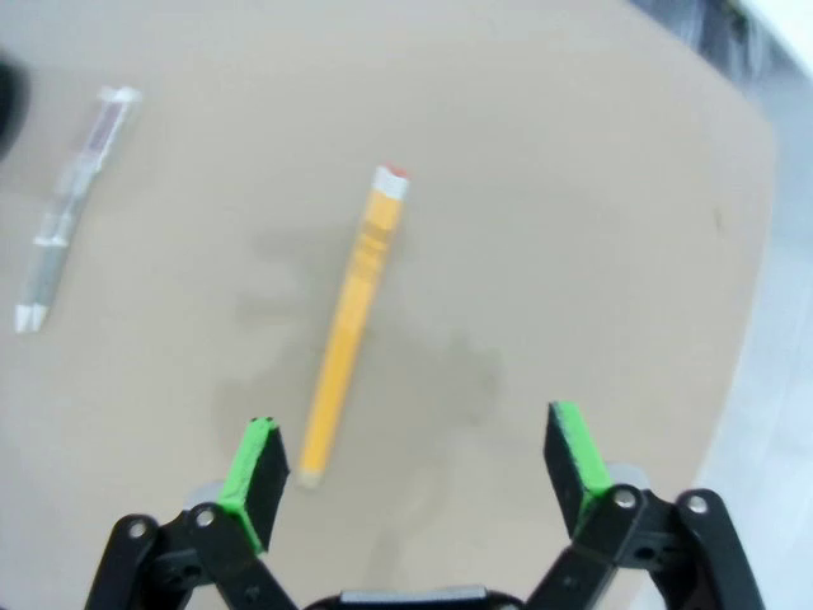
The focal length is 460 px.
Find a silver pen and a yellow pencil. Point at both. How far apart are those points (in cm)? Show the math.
Silver pen: at (71, 209), depth ≈ 19.7 cm
Yellow pencil: at (352, 317), depth ≈ 24.3 cm
Offset in the image plane ≈ 16.3 cm
Depth offset = 24.3 − 19.7 = 4.6 cm
Total distance = √(offset in the image plane² + depth offset²) = √(16.3² + 4.6²) = 16.9 cm
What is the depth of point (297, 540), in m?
0.247
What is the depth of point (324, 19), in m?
0.224
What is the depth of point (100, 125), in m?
0.199
